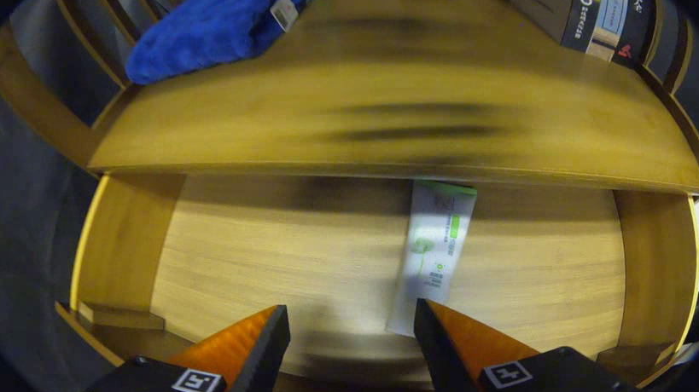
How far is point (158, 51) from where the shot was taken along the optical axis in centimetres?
18.9

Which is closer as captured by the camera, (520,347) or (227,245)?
(520,347)

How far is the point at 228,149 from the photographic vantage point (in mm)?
165

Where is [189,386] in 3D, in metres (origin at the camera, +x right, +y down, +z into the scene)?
(-0.048, 0.065, 0.053)

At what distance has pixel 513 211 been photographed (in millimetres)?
214

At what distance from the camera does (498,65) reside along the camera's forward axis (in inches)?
6.48

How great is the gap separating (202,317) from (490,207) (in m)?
0.30

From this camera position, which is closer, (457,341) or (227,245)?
(457,341)

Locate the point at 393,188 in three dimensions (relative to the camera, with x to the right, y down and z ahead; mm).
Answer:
(39, -8, 248)

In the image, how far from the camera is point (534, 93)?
0.15 meters

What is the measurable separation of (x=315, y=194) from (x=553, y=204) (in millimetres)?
227

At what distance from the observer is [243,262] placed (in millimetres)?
244

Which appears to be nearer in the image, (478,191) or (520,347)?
(520,347)

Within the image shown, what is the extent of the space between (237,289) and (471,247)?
0.700ft

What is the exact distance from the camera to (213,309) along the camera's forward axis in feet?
0.76

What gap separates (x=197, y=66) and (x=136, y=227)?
203 millimetres

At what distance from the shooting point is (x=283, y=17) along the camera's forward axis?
22.4 centimetres
